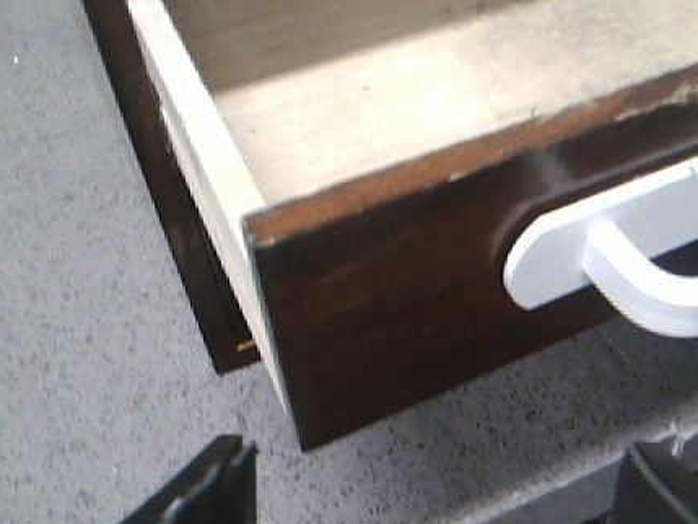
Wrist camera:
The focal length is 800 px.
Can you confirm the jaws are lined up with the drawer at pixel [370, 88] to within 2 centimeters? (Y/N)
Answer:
N.
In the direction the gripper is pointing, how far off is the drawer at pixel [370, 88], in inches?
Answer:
7.7
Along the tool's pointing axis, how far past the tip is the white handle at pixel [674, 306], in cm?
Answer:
6.0
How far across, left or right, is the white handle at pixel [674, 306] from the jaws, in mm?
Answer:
right 52
